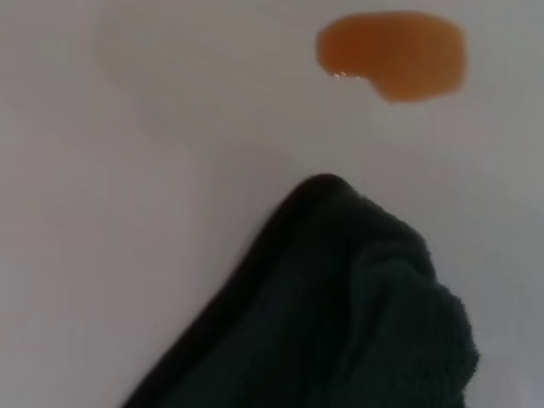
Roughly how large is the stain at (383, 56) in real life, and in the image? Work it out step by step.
Physical span ≈ 4.8 cm
Edge pixels: (317, 56), (465, 56)
Apparent span = 465 − 317 = 148 px
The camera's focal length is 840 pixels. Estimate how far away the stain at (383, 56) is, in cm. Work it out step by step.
Depth = focal length × physical span ÷ apparent span = 840 × 4.8 ÷ 148 = 27.2 cm
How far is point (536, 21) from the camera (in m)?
0.285
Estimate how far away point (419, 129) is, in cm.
25.8
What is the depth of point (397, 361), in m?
0.194
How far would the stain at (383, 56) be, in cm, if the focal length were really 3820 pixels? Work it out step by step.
Depth = focal length × physical span ÷ apparent span = 3820 × 4.8 ÷ 148 = 123.9 cm
